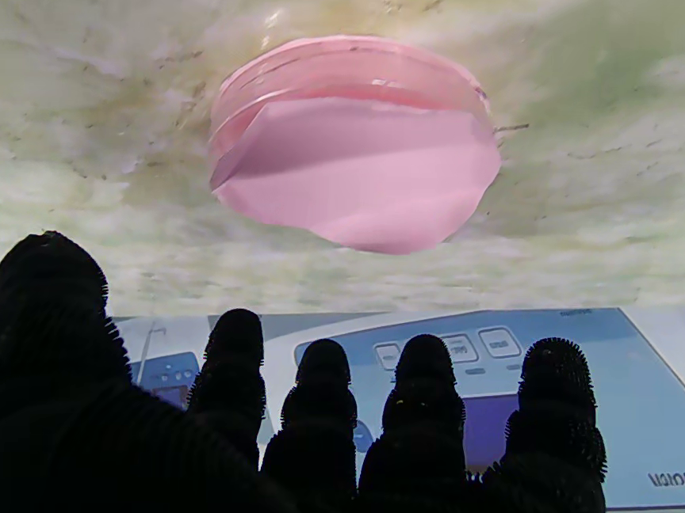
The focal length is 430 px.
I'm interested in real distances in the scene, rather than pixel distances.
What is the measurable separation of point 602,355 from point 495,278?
18.5 cm

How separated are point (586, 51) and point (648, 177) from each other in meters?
0.08

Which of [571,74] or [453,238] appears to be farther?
[453,238]

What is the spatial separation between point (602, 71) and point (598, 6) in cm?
2.3

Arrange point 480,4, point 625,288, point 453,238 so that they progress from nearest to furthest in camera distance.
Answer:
point 480,4, point 453,238, point 625,288

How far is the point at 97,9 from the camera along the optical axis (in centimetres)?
9.6

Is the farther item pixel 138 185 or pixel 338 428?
pixel 138 185

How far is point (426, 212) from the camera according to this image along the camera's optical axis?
0.487 feet

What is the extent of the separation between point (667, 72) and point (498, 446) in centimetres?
35.1

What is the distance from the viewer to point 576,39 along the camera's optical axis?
0.11 m

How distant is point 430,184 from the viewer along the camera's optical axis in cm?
13.4

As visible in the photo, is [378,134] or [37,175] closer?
[378,134]

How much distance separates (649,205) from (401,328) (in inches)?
11.22

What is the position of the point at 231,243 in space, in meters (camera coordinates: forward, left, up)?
(0.241, 0.063, 0.008)

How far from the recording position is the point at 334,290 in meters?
0.34

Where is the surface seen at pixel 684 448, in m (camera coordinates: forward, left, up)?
(0.367, -0.271, -0.153)

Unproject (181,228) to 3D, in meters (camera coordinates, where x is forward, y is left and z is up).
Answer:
(0.221, 0.085, 0.015)

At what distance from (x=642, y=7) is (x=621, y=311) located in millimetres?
384

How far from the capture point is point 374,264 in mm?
274

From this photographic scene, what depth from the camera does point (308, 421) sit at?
130 mm

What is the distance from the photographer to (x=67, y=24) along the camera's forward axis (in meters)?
0.10

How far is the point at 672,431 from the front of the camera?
0.37 m

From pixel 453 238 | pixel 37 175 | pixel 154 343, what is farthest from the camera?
pixel 154 343
